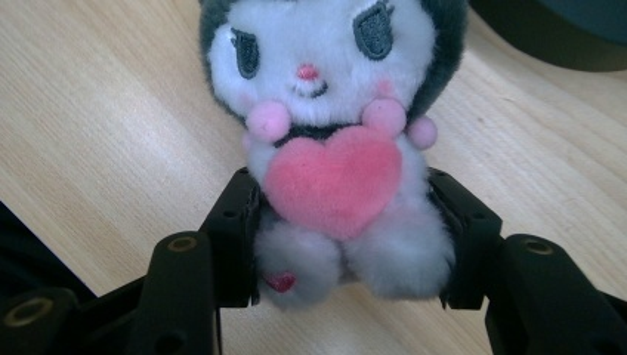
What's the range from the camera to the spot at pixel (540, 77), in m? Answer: That's 0.152 m.
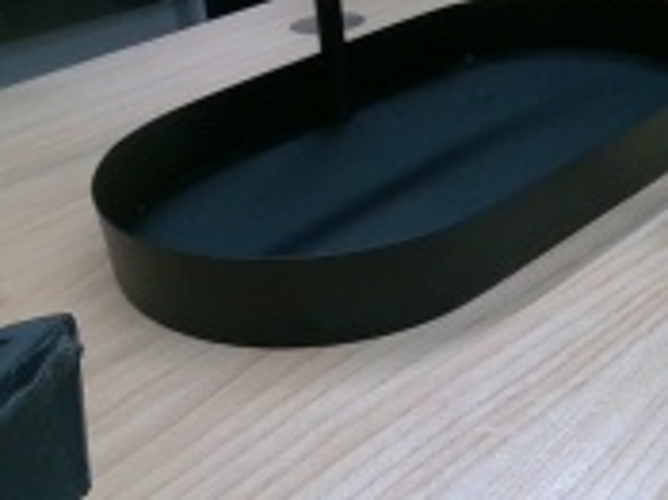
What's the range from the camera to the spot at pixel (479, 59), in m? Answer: That's 0.446 m.
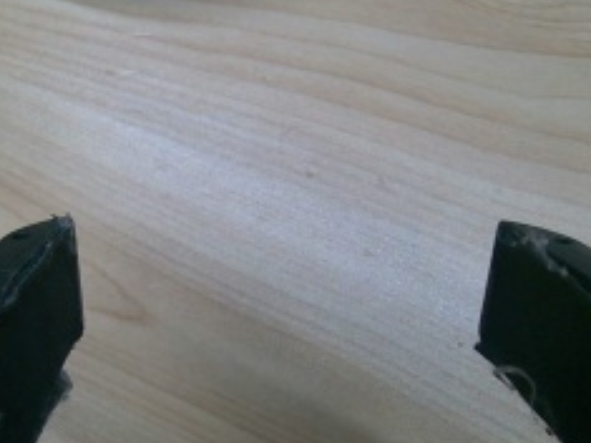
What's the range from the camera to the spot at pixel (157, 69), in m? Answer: That's 0.164 m.
